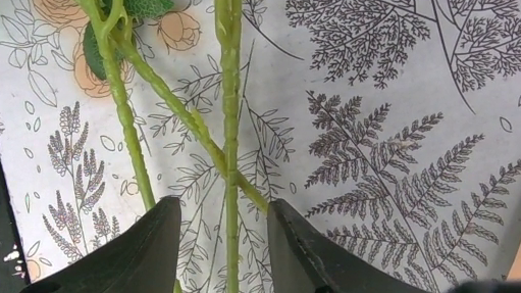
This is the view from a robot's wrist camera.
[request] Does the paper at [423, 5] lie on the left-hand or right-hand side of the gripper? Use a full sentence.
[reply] Relative to my fingers, the paper at [423, 5] is on my right.
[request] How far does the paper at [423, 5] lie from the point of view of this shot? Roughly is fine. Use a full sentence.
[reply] The z-distance from the camera to the paper at [423, 5] is 7 in.
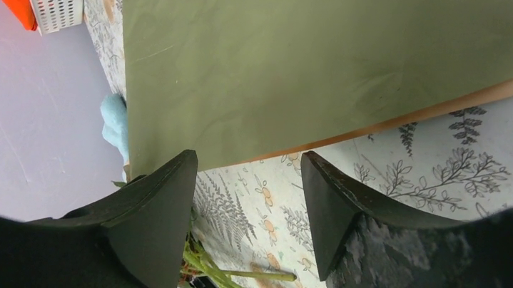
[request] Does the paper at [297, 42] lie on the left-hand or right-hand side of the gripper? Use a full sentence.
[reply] Relative to my fingers, the paper at [297, 42] is on my right.
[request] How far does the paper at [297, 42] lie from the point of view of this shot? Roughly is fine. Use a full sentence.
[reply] The z-distance from the camera to the paper at [297, 42] is 6 in.
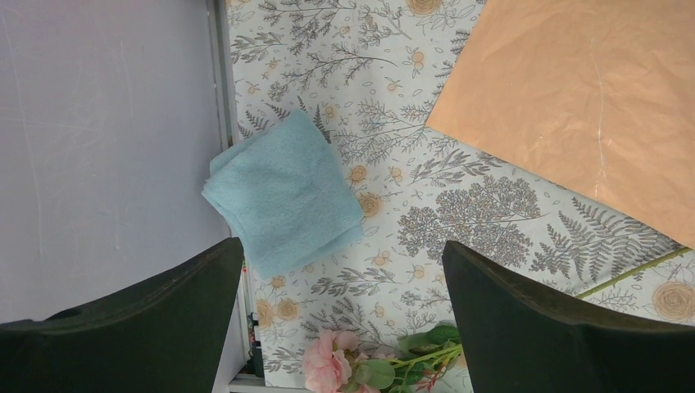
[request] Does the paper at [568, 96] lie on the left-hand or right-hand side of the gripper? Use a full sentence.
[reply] Relative to my fingers, the paper is on my right.
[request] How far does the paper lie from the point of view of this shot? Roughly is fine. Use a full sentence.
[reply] The z-distance from the camera to the paper is 14 in.
